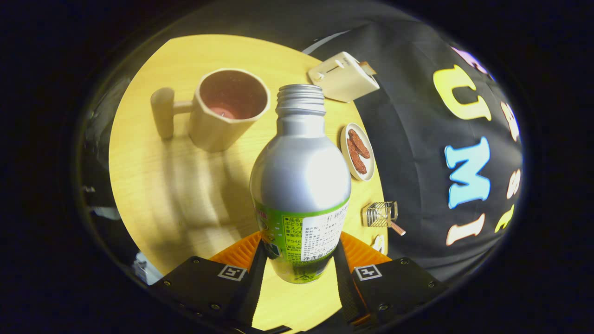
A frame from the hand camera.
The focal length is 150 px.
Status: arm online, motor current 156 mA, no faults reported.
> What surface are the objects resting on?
They are on a light yellowish, wood-like tabletop.
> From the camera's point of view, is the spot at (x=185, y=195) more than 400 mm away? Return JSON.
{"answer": false}
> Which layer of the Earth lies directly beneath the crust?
The mantle
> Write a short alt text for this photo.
A gripper holds a shiny bottle above a table with a mug and other small items.
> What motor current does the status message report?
The reported motor current is 156 mA.
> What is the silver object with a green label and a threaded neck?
A metal bottle
